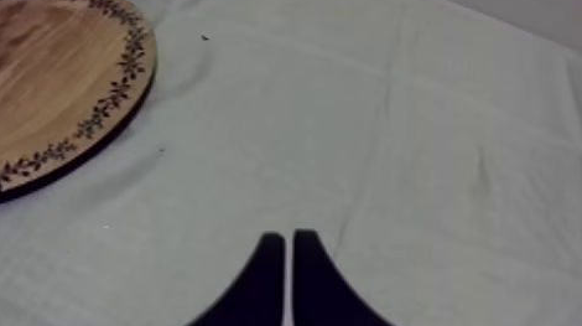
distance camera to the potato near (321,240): not in view
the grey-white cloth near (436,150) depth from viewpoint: 38.4 cm
